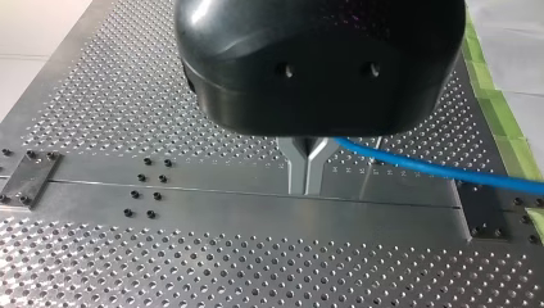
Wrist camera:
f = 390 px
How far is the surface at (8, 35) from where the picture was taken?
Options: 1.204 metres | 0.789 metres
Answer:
0.789 metres
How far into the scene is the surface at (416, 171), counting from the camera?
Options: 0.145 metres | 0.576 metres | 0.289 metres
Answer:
0.576 metres
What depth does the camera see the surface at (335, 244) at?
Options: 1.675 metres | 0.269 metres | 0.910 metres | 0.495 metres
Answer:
0.495 metres
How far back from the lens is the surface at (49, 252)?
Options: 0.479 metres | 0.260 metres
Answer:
0.479 metres
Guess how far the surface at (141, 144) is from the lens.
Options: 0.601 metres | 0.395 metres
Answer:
0.601 metres
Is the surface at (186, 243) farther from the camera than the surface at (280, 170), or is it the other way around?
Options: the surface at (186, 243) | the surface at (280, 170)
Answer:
the surface at (280, 170)
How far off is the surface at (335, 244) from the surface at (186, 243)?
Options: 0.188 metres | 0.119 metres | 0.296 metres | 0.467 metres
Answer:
0.188 metres
